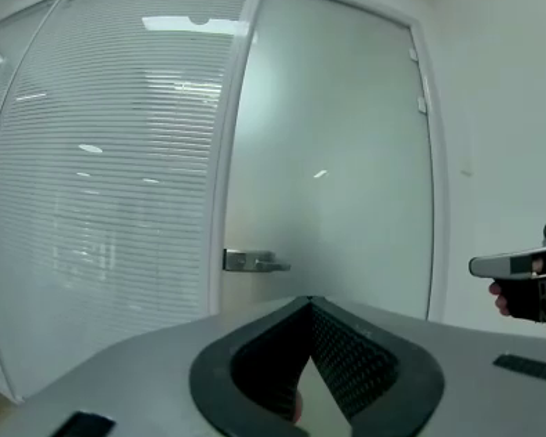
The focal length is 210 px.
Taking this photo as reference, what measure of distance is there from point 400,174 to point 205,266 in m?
0.874

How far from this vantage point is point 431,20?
0.871 m

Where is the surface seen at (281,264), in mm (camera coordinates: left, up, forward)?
(-28, -168, 751)

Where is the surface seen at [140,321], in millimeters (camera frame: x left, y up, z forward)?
(486, -376, 679)

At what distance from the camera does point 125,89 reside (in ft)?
2.089

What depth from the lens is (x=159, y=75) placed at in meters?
0.652

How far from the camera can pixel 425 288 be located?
2.735 ft

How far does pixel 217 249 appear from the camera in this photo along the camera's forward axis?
26.14 inches

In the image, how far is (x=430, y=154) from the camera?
0.847 meters

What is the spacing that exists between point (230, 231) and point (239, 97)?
0.481m

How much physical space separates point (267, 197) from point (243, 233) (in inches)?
5.87

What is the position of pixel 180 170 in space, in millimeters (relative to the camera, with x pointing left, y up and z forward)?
(311, 154, 668)

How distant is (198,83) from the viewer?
2.194ft

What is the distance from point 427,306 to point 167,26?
69.42 inches

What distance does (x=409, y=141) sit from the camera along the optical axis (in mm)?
827

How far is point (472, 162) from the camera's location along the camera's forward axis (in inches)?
33.95

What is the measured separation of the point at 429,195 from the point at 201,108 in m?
1.069

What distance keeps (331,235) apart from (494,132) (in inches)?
46.16
